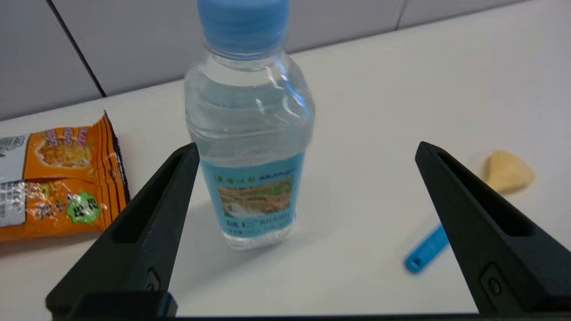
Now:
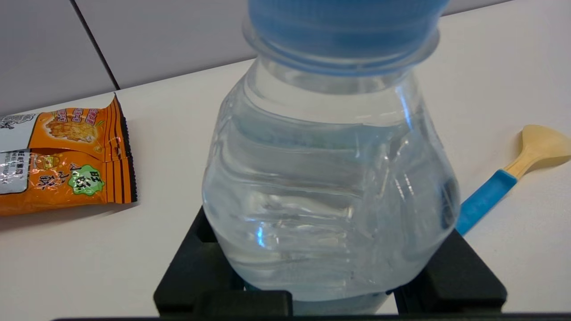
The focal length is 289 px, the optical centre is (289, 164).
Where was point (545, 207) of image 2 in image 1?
hidden
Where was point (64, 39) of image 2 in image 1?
[45, 48]
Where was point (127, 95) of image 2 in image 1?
[114, 104]
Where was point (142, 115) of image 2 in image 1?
[131, 128]
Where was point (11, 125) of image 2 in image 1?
[2, 153]
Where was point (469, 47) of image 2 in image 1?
[451, 60]
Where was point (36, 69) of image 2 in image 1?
[16, 78]
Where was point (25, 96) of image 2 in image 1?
[4, 103]
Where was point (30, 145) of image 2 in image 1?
[25, 175]
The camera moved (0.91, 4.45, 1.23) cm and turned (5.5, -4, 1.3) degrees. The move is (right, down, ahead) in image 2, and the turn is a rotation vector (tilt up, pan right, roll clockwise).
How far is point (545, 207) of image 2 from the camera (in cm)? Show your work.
Same point in image 1: hidden, so can't triangulate
Depth by eye: about 21.0 cm
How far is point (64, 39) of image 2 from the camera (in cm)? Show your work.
Same point in image 1: (45, 48)
Lens distortion: small
Without the rotation = (45, 48) rotated by (-5.5, 4, -1.3) degrees = (82, 89)
Parallax in y = 89 - 39 = 50 px
Pixels from centre = 89 - 164 = -75 px
Depth = (focal length * move down - pixels from centre * move ahead) / parallax = (289 * 4.45 - (-75) * 1.23) / 50 = (1286.05 - (-92.25)) / 50 = 1378.3 / 50 = 27.6 cm
